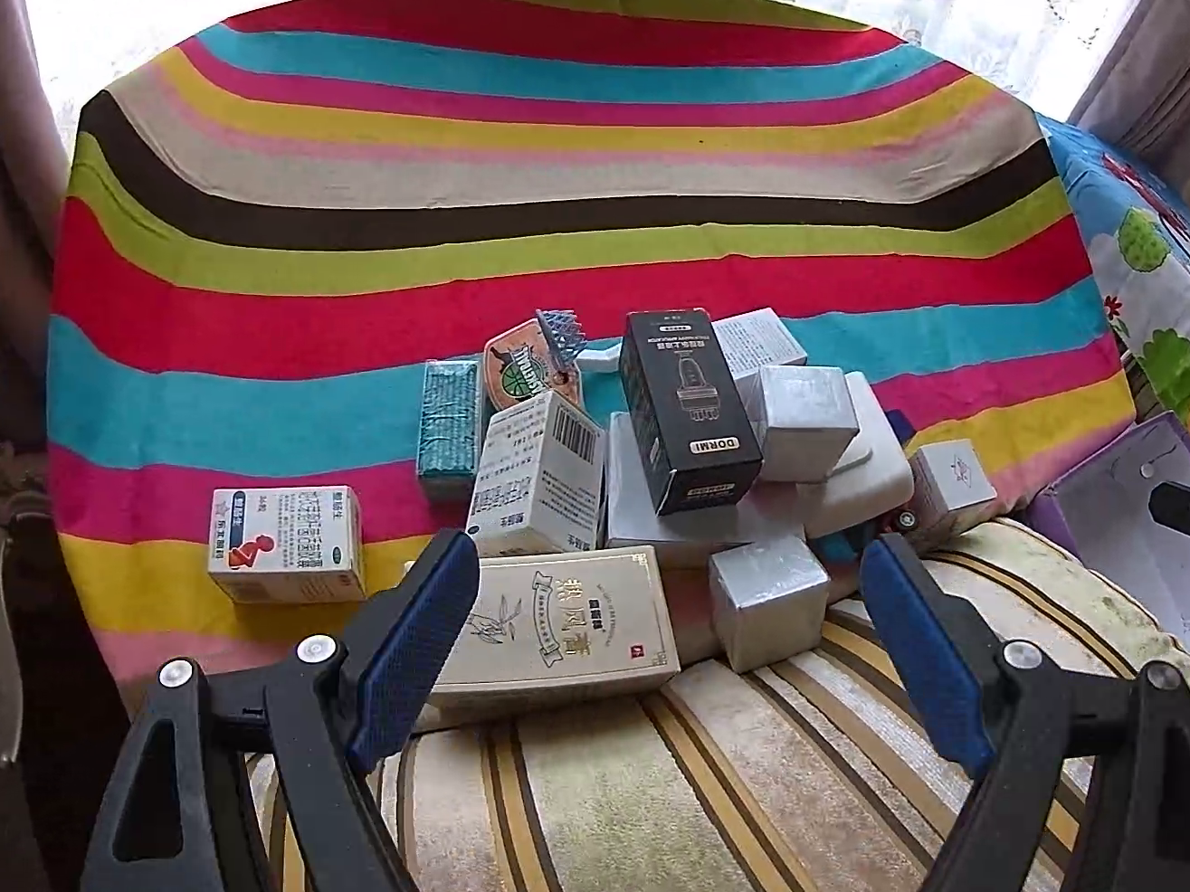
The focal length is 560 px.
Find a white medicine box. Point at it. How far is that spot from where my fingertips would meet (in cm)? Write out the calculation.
Where the fingertips would meet: pixel (666, 528), depth ≈ 13.1 cm
White medicine box: pixel (538, 478), depth ≈ 21.3 cm
Ahead = object depth - fingertip depth = 21.3 - 13.1 = 8.2 cm
Right of the fingertips ≈ -5.0 cm
Down from the fingertips ≈ 0.2 cm
Total distance = √(ahead² + right² + down²) = √(8.2² + (-5.0)² + 0.2²) = 9.6 cm
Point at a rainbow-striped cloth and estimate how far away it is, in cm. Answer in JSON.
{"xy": [332, 192], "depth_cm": 35.7}
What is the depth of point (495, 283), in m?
0.352
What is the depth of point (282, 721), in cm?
5.2
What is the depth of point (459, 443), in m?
0.243
